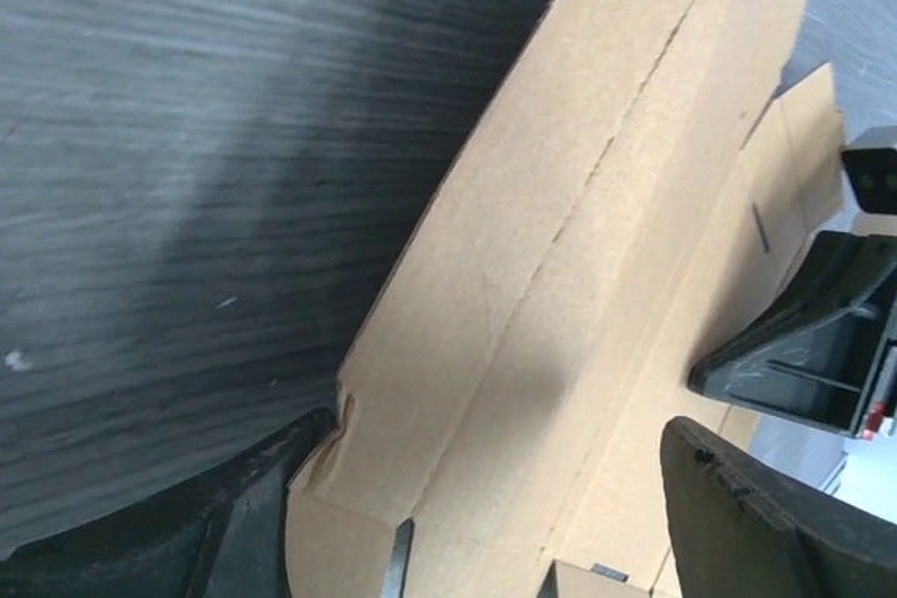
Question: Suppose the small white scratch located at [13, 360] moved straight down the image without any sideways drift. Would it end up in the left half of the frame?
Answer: Yes

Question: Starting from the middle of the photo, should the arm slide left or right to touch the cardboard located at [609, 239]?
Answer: Right

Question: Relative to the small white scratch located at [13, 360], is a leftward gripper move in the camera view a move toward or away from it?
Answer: Toward

